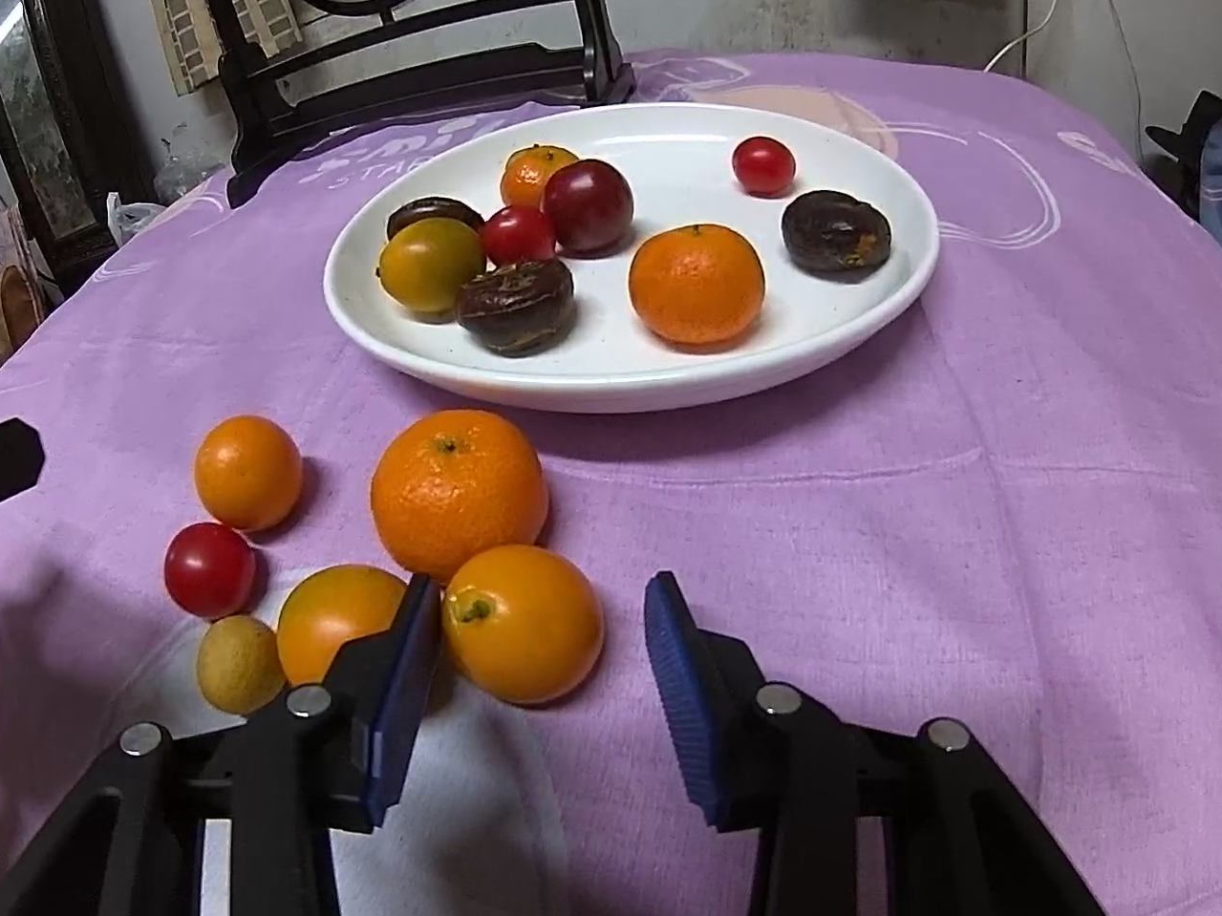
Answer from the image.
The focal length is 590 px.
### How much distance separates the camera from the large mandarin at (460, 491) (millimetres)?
133

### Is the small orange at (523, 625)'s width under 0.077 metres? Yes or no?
Yes.

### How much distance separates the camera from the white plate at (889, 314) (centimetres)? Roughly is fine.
14

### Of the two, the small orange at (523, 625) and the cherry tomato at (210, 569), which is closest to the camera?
small orange

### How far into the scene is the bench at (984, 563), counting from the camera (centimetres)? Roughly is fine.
12

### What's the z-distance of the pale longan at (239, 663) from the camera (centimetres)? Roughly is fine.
13

